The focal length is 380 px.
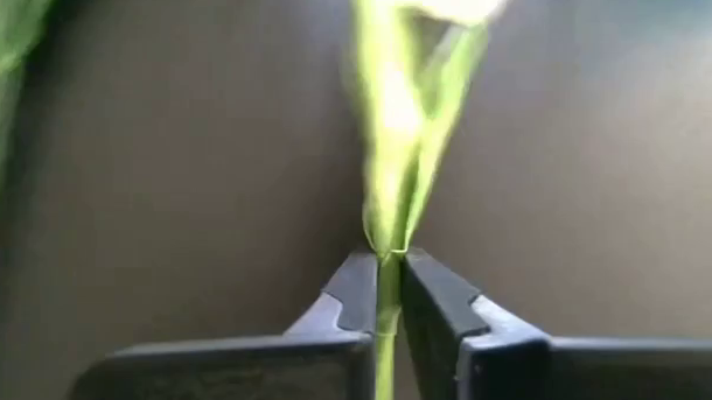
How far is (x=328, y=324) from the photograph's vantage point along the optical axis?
0.06 meters

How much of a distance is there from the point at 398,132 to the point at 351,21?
46 millimetres

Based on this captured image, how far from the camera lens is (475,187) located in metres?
0.13

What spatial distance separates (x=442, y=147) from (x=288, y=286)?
6.8cm

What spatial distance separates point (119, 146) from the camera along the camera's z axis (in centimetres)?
12.3

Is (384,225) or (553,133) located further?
(553,133)

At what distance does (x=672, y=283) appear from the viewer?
0.13 meters

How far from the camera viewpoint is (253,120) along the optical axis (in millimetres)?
126

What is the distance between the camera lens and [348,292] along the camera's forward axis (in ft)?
0.24

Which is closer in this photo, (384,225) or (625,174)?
(384,225)

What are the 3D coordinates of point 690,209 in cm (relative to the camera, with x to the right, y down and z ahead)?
(11.7, 0.3, 12.9)

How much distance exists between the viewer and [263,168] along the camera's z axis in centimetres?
12.4

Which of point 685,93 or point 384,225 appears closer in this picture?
point 384,225

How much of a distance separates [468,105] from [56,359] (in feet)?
0.50

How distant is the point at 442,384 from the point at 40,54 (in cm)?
15.1

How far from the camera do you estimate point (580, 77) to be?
0.13 m

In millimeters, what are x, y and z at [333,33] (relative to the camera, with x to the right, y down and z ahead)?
(-8, -57, 128)

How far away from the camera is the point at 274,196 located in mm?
123

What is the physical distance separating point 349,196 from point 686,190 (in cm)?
11.9

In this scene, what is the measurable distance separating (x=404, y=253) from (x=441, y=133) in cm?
4.6

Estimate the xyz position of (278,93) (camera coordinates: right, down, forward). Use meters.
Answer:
(-0.026, -0.036, 0.127)
